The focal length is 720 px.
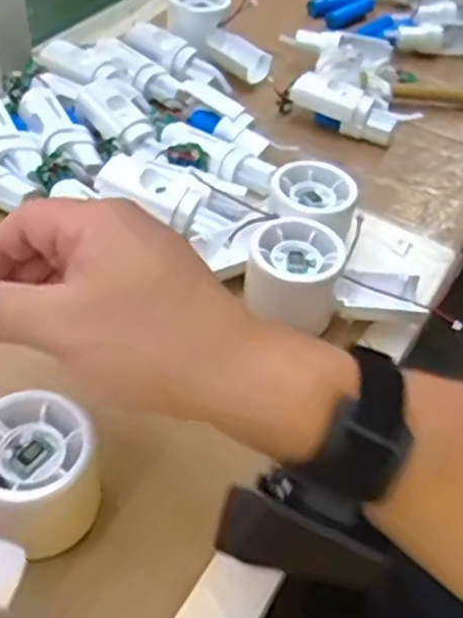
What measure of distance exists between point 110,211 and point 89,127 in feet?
0.919

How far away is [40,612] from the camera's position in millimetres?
339

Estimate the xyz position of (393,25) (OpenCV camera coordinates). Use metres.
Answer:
(0.172, -0.300, 0.742)

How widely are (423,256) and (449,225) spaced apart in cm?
4.6

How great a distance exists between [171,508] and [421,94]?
0.460 metres

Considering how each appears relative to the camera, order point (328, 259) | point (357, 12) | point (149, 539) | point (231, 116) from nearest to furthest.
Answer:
1. point (149, 539)
2. point (328, 259)
3. point (231, 116)
4. point (357, 12)

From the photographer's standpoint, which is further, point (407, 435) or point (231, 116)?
point (231, 116)

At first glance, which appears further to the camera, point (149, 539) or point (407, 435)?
point (149, 539)

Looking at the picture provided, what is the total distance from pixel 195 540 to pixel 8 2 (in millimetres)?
456

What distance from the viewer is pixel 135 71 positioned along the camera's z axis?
604 mm

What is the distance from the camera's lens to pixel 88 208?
0.991 ft

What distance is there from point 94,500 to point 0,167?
0.839 ft

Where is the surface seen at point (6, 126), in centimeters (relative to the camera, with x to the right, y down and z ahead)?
(-16.6, -13.5, 52.9)

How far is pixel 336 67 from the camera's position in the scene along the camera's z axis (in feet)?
2.074

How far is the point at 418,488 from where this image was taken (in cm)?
29.0

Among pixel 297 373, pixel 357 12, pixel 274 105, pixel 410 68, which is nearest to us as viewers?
pixel 297 373

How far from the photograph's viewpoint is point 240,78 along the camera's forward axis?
648 millimetres

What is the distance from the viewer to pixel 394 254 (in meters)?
0.523

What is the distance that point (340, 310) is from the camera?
44.8cm

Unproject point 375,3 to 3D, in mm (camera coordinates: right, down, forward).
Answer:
(164, -348, 795)

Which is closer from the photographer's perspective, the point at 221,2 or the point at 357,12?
the point at 221,2

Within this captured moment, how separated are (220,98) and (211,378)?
35.7 centimetres

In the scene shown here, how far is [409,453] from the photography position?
0.943 ft
